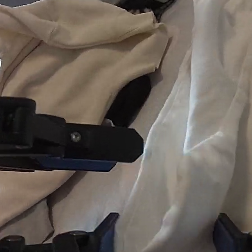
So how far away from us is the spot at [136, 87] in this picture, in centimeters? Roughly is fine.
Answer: 31 centimeters.
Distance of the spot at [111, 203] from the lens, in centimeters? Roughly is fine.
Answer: 25 centimeters.
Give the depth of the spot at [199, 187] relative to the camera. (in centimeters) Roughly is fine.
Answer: 12 centimeters.
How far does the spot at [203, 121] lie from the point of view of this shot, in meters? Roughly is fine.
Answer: 0.15 meters.
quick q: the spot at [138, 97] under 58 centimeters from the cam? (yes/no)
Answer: Yes.
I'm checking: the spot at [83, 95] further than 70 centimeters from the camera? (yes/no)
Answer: No.
